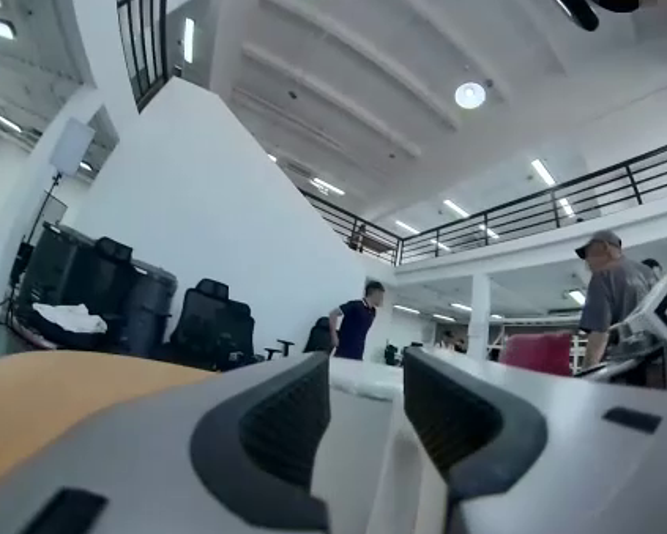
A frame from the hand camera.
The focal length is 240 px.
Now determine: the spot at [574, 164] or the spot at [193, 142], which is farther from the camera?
the spot at [574, 164]
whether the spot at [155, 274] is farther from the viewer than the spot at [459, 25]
no
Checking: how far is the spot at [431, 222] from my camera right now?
about 8.30 m
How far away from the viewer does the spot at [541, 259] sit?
about 2.80 m
